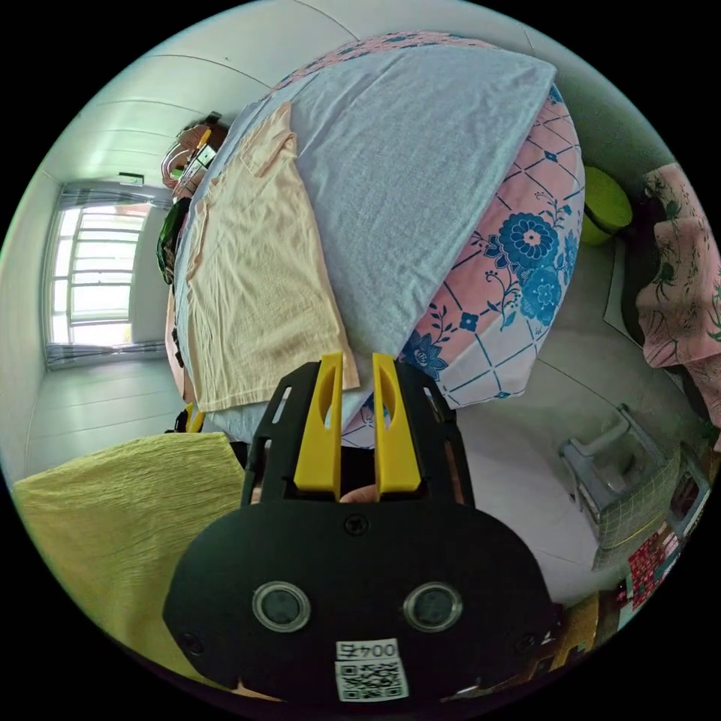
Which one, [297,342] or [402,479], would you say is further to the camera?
[297,342]

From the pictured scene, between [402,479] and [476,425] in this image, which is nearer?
[402,479]

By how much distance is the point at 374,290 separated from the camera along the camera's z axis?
189 mm

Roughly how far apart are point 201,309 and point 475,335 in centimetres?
62.1

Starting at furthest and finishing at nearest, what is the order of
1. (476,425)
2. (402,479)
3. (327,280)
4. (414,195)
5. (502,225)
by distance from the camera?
(476,425)
(327,280)
(414,195)
(502,225)
(402,479)

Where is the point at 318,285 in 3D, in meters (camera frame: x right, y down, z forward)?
(-0.049, -0.086, 0.216)

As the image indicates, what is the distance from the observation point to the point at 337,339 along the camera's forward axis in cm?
20.6

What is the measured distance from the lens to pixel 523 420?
0.814 m

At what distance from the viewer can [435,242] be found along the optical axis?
153mm

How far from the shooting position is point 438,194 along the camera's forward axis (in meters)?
0.146

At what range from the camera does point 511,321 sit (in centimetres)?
13.8

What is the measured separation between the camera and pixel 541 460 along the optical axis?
0.753 m

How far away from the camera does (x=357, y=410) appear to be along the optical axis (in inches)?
8.20

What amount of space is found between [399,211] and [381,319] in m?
0.108

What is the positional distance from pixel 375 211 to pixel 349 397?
7.64 inches

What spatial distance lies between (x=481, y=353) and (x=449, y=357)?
0.088 feet

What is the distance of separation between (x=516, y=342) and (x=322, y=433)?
161 mm

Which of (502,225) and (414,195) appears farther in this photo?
(414,195)

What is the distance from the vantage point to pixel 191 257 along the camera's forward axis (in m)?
0.520

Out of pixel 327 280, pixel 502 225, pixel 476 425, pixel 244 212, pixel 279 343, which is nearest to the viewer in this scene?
pixel 502 225

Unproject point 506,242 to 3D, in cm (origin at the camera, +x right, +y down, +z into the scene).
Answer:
(11.5, -9.8, 12.8)

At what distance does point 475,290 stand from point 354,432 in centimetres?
18.1

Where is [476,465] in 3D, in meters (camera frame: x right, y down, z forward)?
(0.610, 0.539, 0.954)
